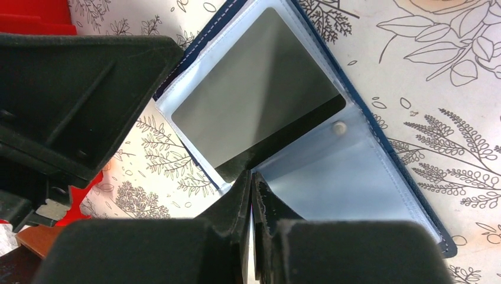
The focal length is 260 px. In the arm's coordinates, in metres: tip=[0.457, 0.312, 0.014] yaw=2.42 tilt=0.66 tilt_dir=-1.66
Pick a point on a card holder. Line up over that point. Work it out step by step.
Card holder: pixel (263, 109)
Where the gripper would land: (256, 171)
Offset right in the picture ≈ 0.008 m
Offset up in the picture ≈ 0.040 m
Picture right, in the arm's axes = (cos(yaw), sin(yaw)) = (cos(2.42), sin(2.42)) = (-0.751, 0.661)
Picture up, in the arm's axes = (-sin(yaw), cos(yaw)) = (-0.661, -0.751)
Move = offset right × picture right + offset up × picture up = 0.008 × (-0.751, 0.661) + 0.040 × (-0.661, -0.751) = (-0.032, -0.025) m
Goal = tip + move = (0.457, 0.312) + (-0.032, -0.025) = (0.425, 0.287) m
Distance to move = √((-0.032)² + (-0.025)²) = 0.041 m
Lined up to begin with (within 0.02 m)? 0.041 ≥ 0.02, so no
